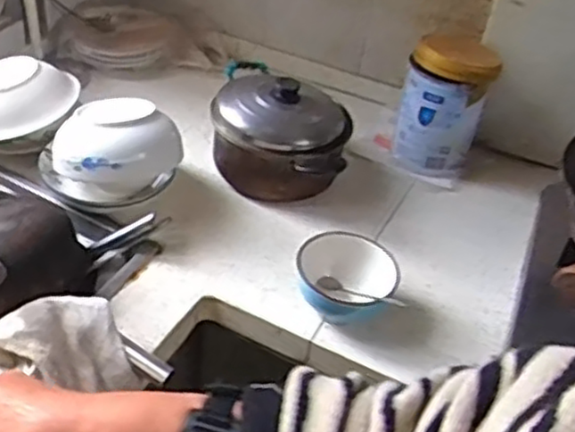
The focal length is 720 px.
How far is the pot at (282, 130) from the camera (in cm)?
111.1
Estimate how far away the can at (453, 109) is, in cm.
114.9
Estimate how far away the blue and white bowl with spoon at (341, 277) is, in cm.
90.7
